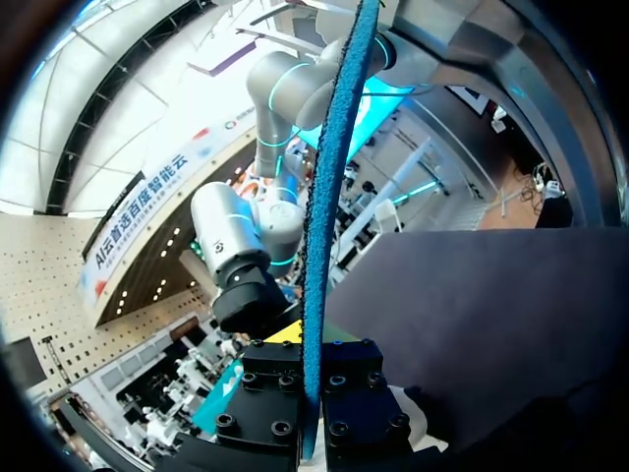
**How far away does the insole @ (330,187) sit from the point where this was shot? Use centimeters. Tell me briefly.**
The z-distance from the camera to the insole @ (330,187) is 5.4 cm.

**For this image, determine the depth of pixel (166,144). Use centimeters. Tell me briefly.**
The estimated depth of pixel (166,144) from the camera is 502.8 cm.

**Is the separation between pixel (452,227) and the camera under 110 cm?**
no

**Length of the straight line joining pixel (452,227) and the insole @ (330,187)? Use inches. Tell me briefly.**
From pixel (452,227) to the insole @ (330,187) it is 90.5 in.

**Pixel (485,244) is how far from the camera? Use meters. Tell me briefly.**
The camera is separated from pixel (485,244) by 0.277 m.

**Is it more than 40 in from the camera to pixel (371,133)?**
yes

